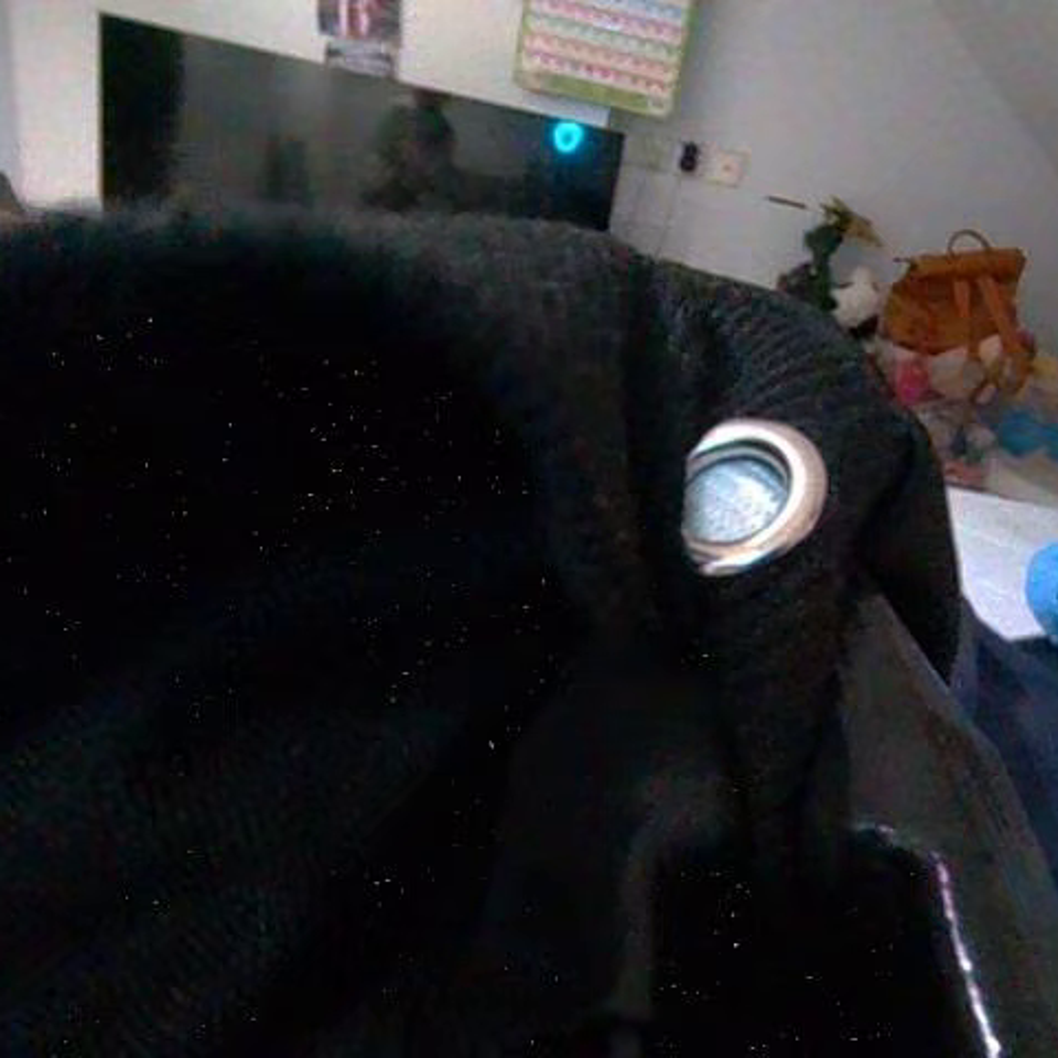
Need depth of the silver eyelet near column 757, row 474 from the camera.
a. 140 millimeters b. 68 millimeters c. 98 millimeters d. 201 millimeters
b.
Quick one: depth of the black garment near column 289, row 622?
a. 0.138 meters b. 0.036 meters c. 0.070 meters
c.
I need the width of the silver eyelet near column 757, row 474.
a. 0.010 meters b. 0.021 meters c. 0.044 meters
a.
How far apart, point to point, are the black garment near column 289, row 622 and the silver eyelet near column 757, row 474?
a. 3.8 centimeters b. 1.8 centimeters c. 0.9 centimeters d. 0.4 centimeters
a.
